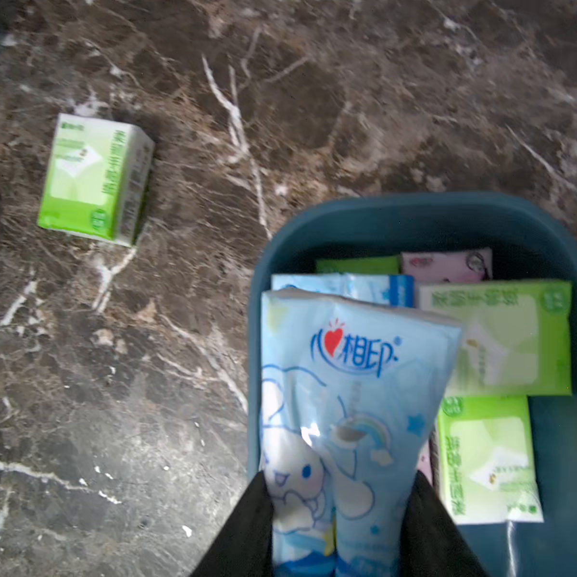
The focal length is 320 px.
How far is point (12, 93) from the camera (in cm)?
24.7
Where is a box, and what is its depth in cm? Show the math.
Pixel: (103, 151)
Edge pixels: (84, 236), (108, 120)
Apparent span = sqrt((108 - 84)**2 + (236 - 120)**2) = 118 px
Actual span ~ 7.1 cm
Distance = focal length * actual span / apparent span = 320 * 7.1 / 118 = 19.3 cm
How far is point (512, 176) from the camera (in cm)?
22.1
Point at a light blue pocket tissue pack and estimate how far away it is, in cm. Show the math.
Pixel: (356, 361)
Edge pixels: (259, 431), (428, 434)
Apparent span = sqrt((428 - 259)**2 + (434 - 431)**2) = 169 px
Actual span ~ 4.0 cm
Distance = focal length * actual span / apparent span = 320 * 4.0 / 169 = 7.6 cm
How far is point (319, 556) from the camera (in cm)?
7.3
